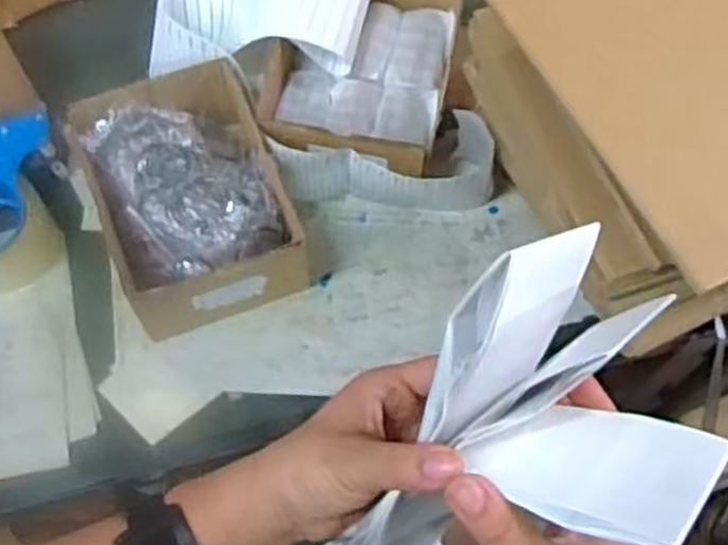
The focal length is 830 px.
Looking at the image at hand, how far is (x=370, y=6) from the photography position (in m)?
0.790

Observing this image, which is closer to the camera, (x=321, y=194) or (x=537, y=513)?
(x=537, y=513)

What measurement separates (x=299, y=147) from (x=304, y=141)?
1.2cm

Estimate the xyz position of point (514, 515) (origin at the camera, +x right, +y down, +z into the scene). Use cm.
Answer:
(6.3, 10.2, 34.4)

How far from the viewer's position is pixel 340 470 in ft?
1.272

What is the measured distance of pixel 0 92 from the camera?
73.4 centimetres

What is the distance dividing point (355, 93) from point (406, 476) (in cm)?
48.3

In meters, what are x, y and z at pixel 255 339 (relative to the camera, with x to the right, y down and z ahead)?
(-0.094, 0.058, 0.707)

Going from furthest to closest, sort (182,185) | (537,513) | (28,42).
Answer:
(28,42)
(182,185)
(537,513)

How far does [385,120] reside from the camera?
760mm

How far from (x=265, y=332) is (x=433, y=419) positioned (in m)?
0.363

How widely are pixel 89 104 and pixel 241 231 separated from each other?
0.557 feet

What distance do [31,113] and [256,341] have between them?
29.6 cm

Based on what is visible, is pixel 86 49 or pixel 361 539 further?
pixel 86 49

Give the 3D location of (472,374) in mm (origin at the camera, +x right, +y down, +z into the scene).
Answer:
(46, 43, 350)

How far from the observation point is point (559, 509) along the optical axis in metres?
0.340

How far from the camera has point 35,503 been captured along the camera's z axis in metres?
0.660

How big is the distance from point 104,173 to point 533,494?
1.660 ft

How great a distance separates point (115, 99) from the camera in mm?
710

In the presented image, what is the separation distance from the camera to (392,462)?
1.213ft

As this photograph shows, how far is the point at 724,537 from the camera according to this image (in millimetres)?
734

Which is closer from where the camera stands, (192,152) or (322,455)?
(322,455)

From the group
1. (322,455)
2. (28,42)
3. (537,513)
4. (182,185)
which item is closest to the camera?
(537,513)
